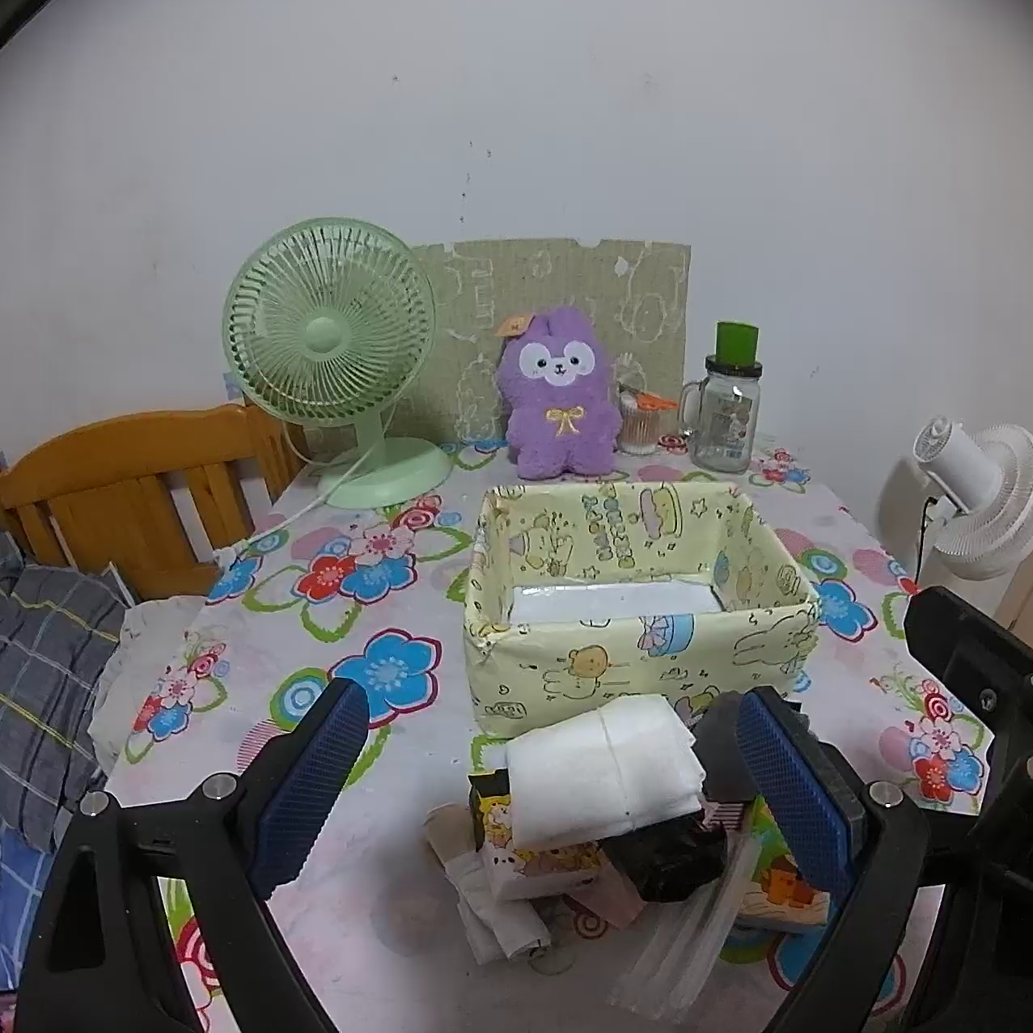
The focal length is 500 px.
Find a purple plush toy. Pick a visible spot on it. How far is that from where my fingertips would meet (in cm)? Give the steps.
Where the fingertips would meet: at (548, 676), depth ≈ 13.1 cm
Purple plush toy: at (560, 395), depth ≈ 55.5 cm
Forward = object depth - fingertip depth = 55.5 - 13.1 = 42.4 cm
Right of the fingertips ≈ 1.4 cm
Down from the fingertips ≈ -20.9 cm
Straight-line distance = sqrt(forward^2 + right^2 + down^2) = sqrt(42.4^2 + 1.4^2 + (-20.9)^2) = 47.3 cm
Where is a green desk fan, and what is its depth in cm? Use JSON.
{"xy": [334, 346], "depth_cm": 39.9}
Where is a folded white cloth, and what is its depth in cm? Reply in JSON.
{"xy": [609, 779], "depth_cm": 20.4}
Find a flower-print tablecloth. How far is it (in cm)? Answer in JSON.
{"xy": [374, 565], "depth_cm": 45.2}
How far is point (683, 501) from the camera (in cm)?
36.6
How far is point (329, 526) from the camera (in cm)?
51.0
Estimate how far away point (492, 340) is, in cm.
62.4
